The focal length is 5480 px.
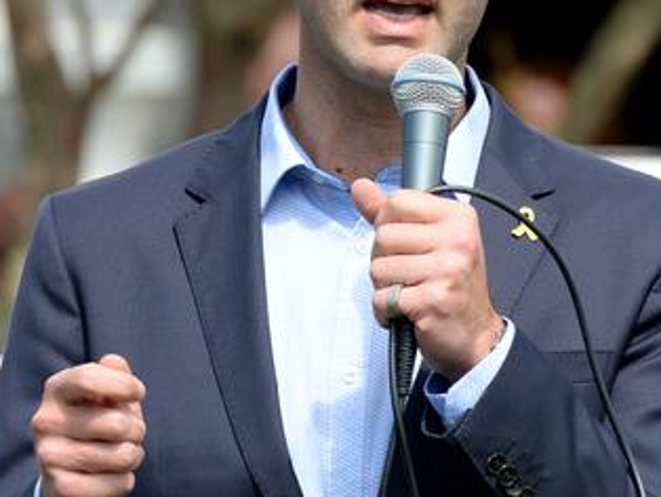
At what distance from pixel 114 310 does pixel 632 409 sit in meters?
0.52

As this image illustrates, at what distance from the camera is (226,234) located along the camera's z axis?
5290 mm

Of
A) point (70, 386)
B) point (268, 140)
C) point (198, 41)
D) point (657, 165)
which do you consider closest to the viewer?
point (70, 386)

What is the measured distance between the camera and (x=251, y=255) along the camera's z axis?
522 cm

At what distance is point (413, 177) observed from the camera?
4.74m

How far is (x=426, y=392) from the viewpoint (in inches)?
189

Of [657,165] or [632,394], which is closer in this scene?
[632,394]

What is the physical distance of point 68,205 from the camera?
5.38 metres

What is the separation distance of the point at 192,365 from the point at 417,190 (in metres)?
0.56

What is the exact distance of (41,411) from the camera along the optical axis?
4698 millimetres

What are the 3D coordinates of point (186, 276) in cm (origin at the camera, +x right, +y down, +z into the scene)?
(-14, 3, 523)

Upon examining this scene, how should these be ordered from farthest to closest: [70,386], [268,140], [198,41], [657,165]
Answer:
[198,41] > [657,165] > [268,140] > [70,386]

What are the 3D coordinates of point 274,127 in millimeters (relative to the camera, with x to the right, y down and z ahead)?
(-56, -120, 5455)

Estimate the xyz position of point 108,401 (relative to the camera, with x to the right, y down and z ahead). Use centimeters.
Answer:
(-19, 13, 458)

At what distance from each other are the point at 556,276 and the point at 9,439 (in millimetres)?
559

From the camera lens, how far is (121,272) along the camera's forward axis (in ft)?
17.2

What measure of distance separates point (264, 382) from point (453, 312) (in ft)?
1.75

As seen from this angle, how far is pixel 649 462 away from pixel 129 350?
515mm

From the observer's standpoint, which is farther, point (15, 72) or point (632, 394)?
point (15, 72)

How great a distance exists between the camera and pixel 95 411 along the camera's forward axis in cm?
461

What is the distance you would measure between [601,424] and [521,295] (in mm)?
186

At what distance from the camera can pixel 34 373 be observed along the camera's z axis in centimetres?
521

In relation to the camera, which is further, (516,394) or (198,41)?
(198,41)
